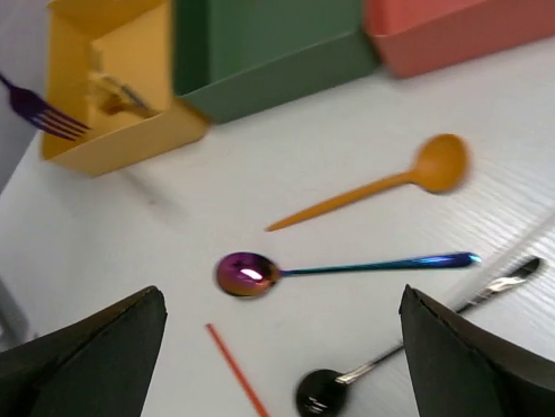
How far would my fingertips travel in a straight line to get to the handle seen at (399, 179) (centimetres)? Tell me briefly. The separation between the fingertips and the handle seen at (399, 179) measures 21.9 cm.
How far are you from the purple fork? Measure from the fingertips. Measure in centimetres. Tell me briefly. Distance from the claw tips to the purple fork is estimated at 28.6 cm.
